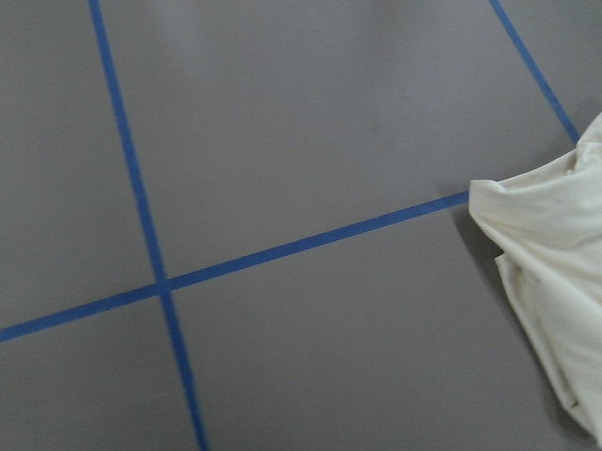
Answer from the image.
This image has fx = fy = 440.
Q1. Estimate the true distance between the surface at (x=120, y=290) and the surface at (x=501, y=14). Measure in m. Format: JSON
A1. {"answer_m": 0.473}

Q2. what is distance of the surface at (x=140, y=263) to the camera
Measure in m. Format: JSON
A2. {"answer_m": 0.395}

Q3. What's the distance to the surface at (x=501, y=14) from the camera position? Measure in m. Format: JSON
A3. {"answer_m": 0.461}

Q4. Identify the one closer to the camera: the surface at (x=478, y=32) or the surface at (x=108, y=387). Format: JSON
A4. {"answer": "surface at (x=108, y=387)"}

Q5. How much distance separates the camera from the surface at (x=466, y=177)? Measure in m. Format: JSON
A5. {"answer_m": 0.406}

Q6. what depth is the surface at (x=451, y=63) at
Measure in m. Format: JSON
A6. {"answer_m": 0.445}

